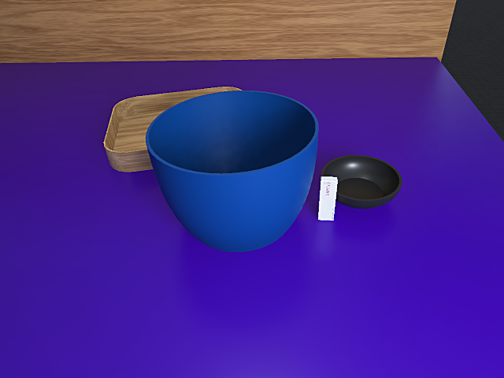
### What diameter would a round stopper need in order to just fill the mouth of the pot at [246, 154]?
159 mm

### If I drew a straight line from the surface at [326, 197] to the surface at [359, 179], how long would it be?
84 mm

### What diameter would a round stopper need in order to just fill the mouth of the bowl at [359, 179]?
82 mm

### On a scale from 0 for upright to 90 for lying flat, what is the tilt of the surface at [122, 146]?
90°

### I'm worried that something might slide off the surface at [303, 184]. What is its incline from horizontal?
85°

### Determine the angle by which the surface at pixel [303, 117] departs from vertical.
1°

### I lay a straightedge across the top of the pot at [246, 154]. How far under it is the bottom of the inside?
108 mm

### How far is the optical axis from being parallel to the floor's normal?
52°

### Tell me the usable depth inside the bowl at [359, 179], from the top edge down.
22 mm

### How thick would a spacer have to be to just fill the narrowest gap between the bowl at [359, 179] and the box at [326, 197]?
3 mm

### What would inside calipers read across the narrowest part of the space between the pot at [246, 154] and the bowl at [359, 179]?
22 mm

